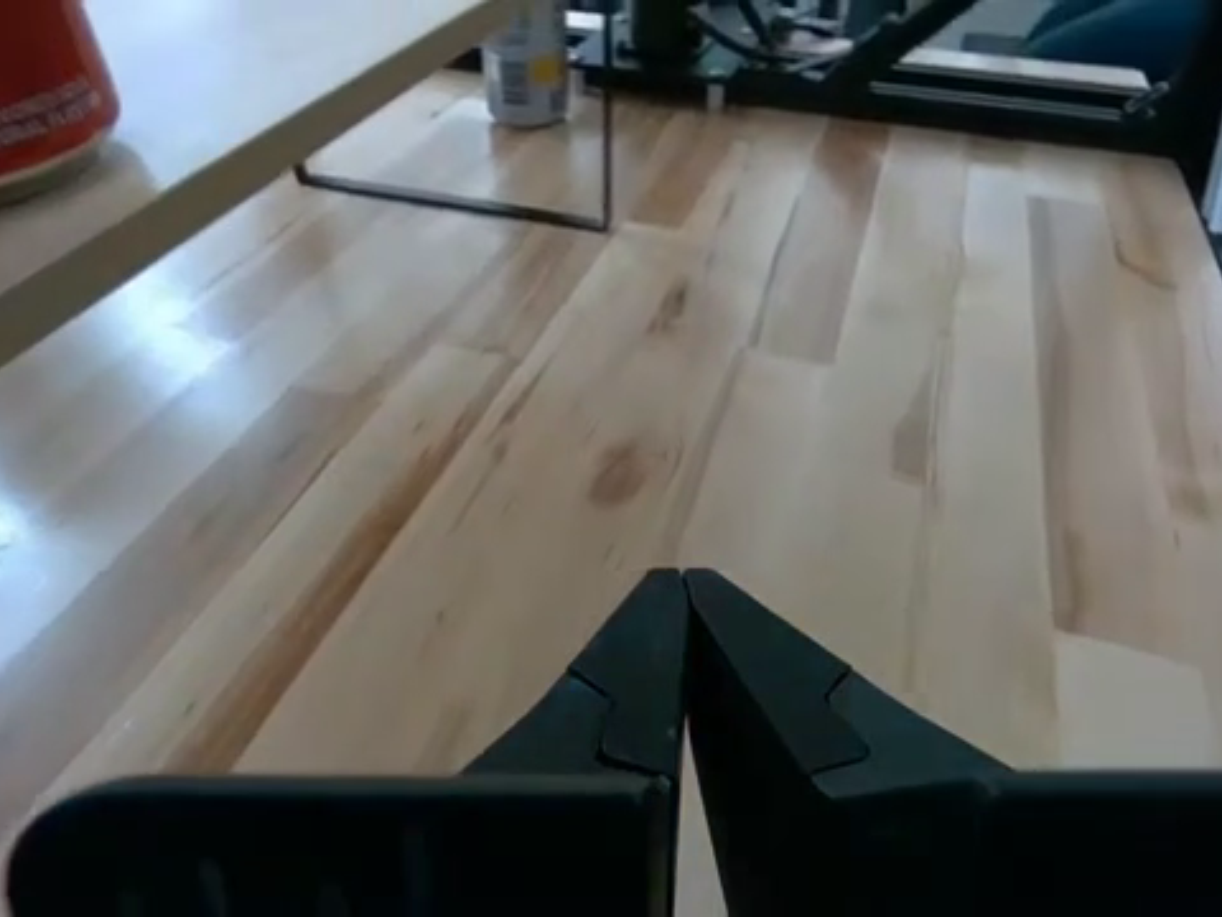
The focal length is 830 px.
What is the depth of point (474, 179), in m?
0.508
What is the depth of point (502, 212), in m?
0.475
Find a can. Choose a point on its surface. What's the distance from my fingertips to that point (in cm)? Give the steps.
Where the fingertips would meet: at (687, 609), depth ~ 11.0 cm
Can: at (523, 67), depth ~ 54.7 cm
Ahead = object depth - fingertip depth = 54.7 - 11.0 = 43.7 cm
Right of the fingertips ~ -6.9 cm
Down from the fingertips ~ -28.4 cm
Total distance = sqrt(ahead**2 + right**2 + down**2) = sqrt(43.7**2 + (-6.9)**2 + (-28.4)**2) = 52.6 cm
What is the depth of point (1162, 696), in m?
0.249
